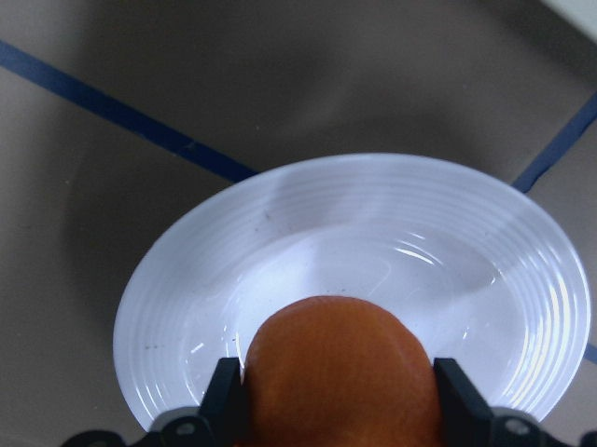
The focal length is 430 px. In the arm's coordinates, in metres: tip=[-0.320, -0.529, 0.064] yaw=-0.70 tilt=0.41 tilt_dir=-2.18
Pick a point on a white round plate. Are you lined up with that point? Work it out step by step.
White round plate: at (430, 239)
Spot straight below the gripper: (321, 279)
Error right in the picture ≈ 0.048 m
Error up in the picture ≈ 0.029 m
Picture right, in the arm's axes = (cos(yaw), sin(yaw)) = (cos(-0.70), sin(-0.70)) = (0.765, -0.644)
Picture up, in the arm's axes = (-sin(yaw), cos(yaw)) = (0.644, 0.765)
Move = error right × picture right + error up × picture up = 0.048 × (0.765, -0.644) + 0.029 × (0.644, 0.765) = (0.055, -0.009) m
Target = tip + move = (-0.320, -0.529) + (0.055, -0.009) = (-0.265, -0.538) m
Distance to move = √(0.055² + (-0.009)²) = 0.056 m
Lined up (within 0.02 m)? 0.056 ≥ 0.02, so no
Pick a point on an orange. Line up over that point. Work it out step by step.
Orange: at (339, 374)
Spot straight below the gripper: (321, 279)
Error right in the picture ≈ -0.002 m
Error up in the picture ≈ 0.029 m (measured in the arm's xy plane; from this camera angle, the point appears below the landing spot)
Picture right, in the arm's axes = (cos(yaw), sin(yaw)) = (cos(-0.70), sin(-0.70)) = (0.765, -0.644)
Picture up, in the arm's axes = (-sin(yaw), cos(yaw)) = (0.644, 0.765)
Move = error right × picture right + error up × picture up = -0.002 × (0.765, -0.644) + 0.029 × (0.644, 0.765) = (0.017, 0.023) m
Target = tip + move = (-0.320, -0.529) + (0.017, 0.023) = (-0.303, -0.506) m
Distance to move = √(0.017² + 0.023²) = 0.029 m
Lined up to begin with (within 0.02 m)? 0.029 ≥ 0.02, so no
